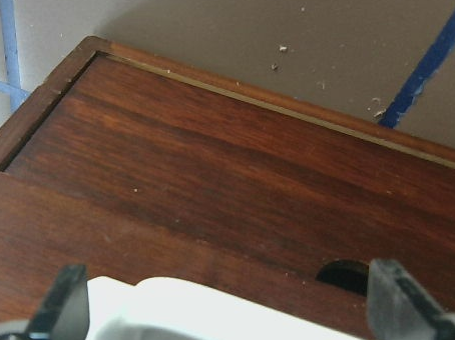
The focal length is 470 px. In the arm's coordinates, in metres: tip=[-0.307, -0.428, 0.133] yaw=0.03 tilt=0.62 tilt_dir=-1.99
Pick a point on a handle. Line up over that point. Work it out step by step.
Handle: pixel (237, 323)
Where the gripper would land: (291, 55)
Error right in the picture ≈ 0.005 m (as if seen from straight overhead; perspective puts the point's pixel left of the landing spot)
Error up in the picture ≈ -0.021 m
Picture right, in the arm's axes = (cos(yaw), sin(yaw)) = (cos(0.03), sin(0.03)) = (1.000, 0.030)
Picture up, in the arm's axes = (-sin(yaw), cos(yaw)) = (-0.030, 1.000)
Move = error right × picture right + error up × picture up = 0.005 × (1.000, 0.030) + (-0.021) × (-0.030, 1.000) = (0.006, -0.021) m
Target = tip + move = (-0.307, -0.428) + (0.006, -0.021) = (-0.301, -0.449) m
Distance to move = √(0.006² + (-0.021)²) = 0.022 m
Lined up to begin with (within 0.02 m)? 0.022 ≥ 0.02, so no
